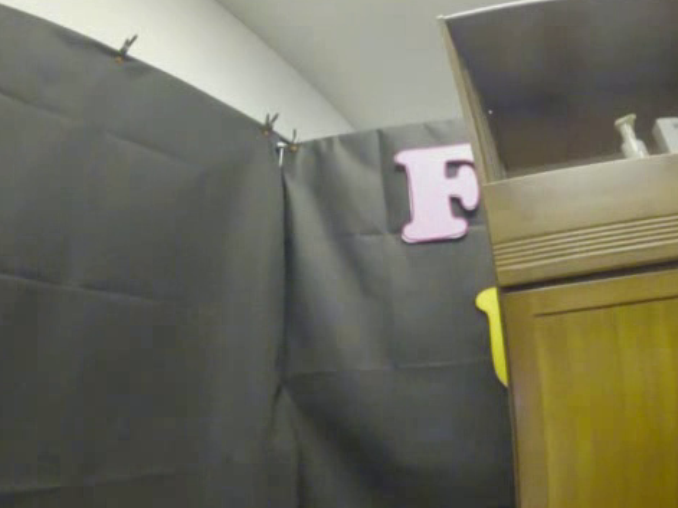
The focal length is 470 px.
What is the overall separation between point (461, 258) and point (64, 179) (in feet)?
3.467

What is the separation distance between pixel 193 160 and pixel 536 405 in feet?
3.928

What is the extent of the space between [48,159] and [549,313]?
1091 millimetres

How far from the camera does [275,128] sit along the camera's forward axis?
5.652 feet

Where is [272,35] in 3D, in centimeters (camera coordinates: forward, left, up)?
(238.3, 40.4, 144.9)

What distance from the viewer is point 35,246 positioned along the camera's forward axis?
83.8 cm

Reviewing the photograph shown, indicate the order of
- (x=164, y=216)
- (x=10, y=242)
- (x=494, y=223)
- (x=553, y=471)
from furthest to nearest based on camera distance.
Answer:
(x=164, y=216), (x=10, y=242), (x=494, y=223), (x=553, y=471)

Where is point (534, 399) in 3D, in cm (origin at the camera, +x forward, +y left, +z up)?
(44.6, -21.3, -17.6)

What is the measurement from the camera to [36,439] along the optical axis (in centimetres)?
68.4

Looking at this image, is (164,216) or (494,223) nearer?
(494,223)

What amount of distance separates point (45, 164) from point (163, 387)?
0.661 metres

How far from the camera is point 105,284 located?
0.949 m

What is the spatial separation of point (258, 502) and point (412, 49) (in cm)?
255.0

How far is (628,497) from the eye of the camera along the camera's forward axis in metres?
0.357

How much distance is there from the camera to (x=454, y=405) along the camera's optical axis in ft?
3.552

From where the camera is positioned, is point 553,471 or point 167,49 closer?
point 553,471

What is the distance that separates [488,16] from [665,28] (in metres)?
0.376

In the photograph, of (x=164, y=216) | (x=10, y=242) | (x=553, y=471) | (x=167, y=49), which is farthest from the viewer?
(x=167, y=49)

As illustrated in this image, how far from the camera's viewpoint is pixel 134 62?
1261 millimetres

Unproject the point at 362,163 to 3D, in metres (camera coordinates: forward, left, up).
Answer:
(1.501, -0.071, 0.343)

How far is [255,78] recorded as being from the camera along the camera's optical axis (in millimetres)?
2031

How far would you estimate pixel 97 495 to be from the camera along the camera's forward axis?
2.374 ft

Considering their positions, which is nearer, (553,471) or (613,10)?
(553,471)
